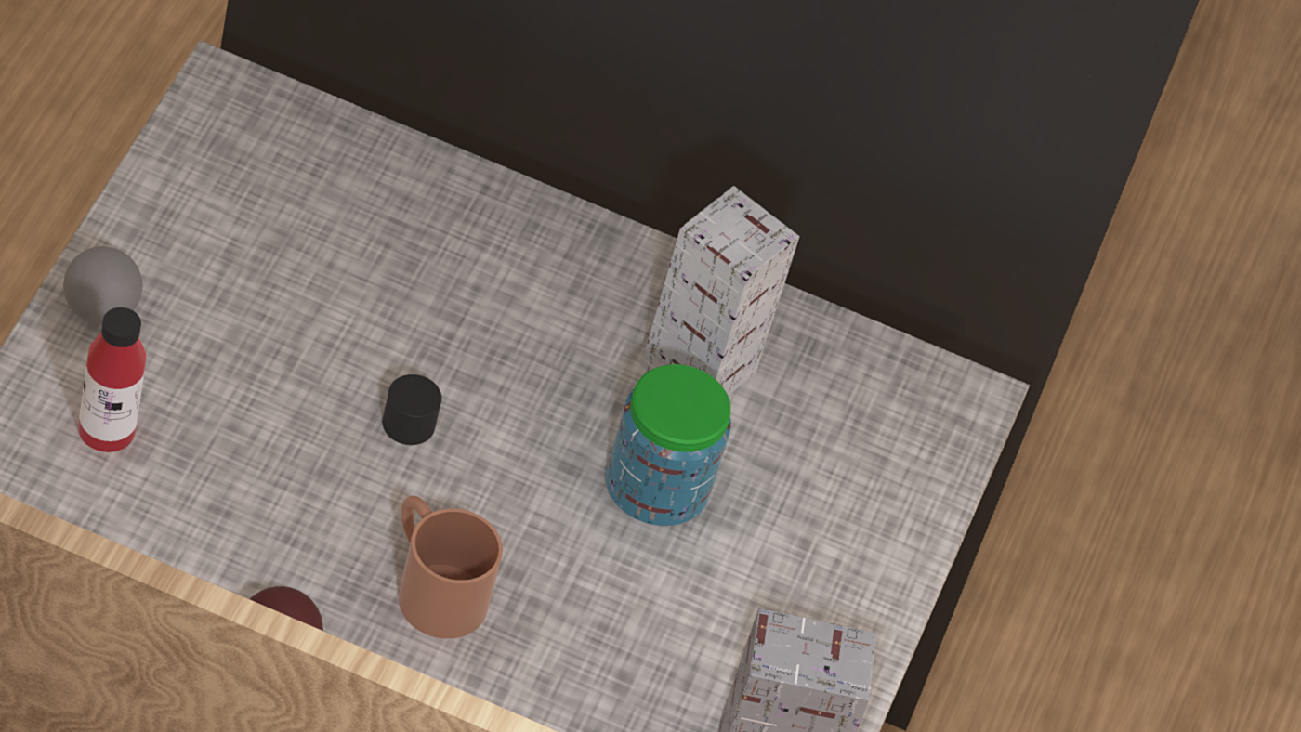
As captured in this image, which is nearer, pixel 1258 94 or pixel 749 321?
pixel 749 321

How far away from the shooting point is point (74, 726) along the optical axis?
9.759ft

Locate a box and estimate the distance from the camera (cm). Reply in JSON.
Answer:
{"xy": [722, 291], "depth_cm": 364.4}

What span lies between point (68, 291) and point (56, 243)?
0.927 m

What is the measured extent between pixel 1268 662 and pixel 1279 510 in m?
0.196

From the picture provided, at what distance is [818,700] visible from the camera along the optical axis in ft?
11.191

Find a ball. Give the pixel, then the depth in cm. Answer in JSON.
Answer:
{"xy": [101, 283], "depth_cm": 365.1}

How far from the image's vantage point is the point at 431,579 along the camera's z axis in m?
3.512

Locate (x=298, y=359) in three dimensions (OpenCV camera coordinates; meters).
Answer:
(-0.289, -0.005, 3.713)

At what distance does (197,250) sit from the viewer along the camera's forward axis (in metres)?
3.765

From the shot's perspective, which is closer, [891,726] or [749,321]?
[749,321]

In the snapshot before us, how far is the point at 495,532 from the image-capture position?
3.545m

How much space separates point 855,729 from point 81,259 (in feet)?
2.465

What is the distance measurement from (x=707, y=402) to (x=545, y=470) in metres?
0.160

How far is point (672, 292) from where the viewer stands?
145.25 inches

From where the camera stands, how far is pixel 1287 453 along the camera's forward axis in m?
4.701

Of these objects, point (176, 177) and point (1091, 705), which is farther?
point (1091, 705)

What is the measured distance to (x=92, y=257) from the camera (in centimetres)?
366.0

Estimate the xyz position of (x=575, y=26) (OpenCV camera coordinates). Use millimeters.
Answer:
(-64, -290, 3867)
